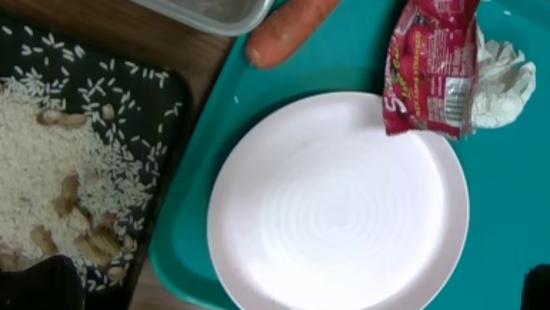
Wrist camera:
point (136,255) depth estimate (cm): 33.8
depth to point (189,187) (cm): 33.5
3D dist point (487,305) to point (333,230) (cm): 15.1
